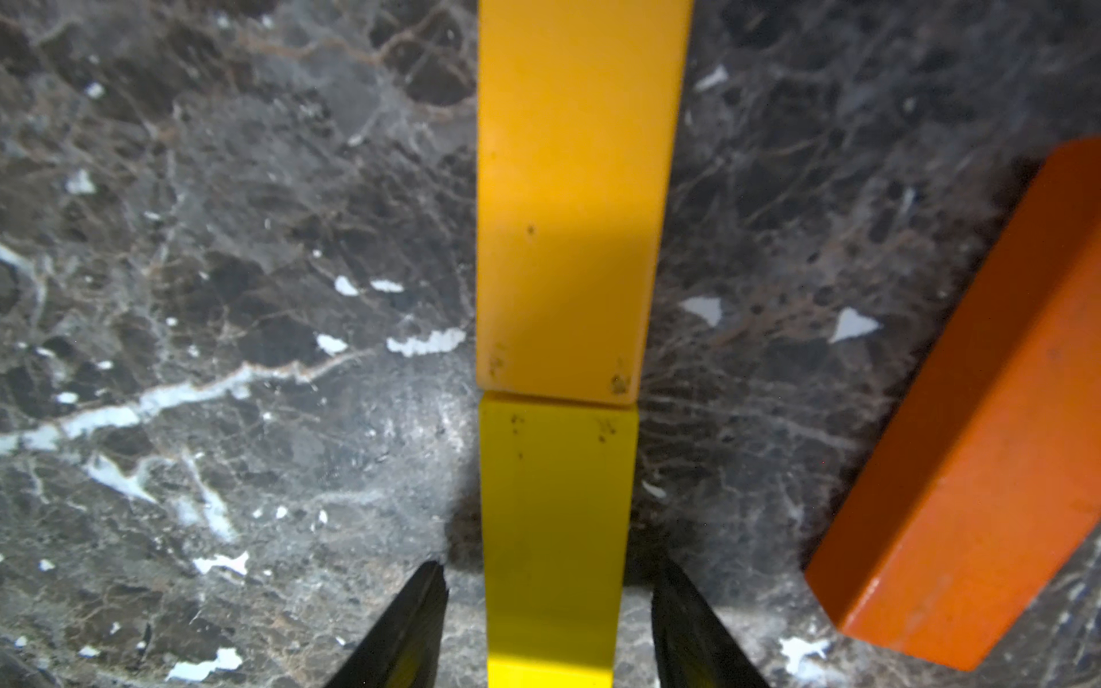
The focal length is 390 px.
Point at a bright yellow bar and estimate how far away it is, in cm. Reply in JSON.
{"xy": [578, 63], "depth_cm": 5.4}
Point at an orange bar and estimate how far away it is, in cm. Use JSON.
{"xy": [972, 507], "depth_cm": 6.8}
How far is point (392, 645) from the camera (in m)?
0.067
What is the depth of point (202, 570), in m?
0.112
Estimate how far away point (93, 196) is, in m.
0.082
